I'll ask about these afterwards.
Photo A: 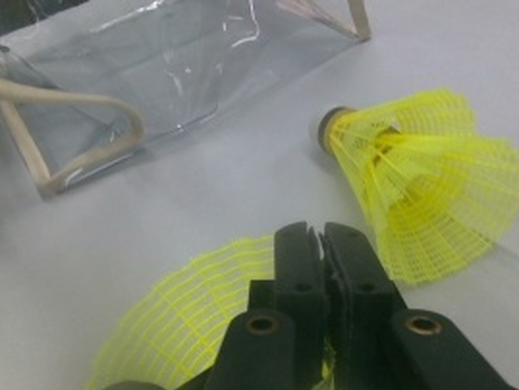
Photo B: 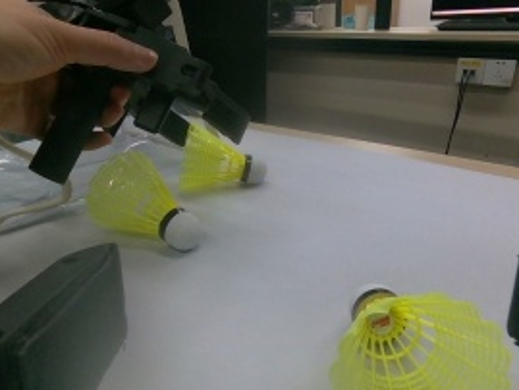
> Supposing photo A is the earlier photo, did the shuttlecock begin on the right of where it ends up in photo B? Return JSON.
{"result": "yes"}
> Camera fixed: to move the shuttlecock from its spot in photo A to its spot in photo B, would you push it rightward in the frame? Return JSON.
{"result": "no"}
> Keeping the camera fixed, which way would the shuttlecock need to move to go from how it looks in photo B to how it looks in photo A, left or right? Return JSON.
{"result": "right"}
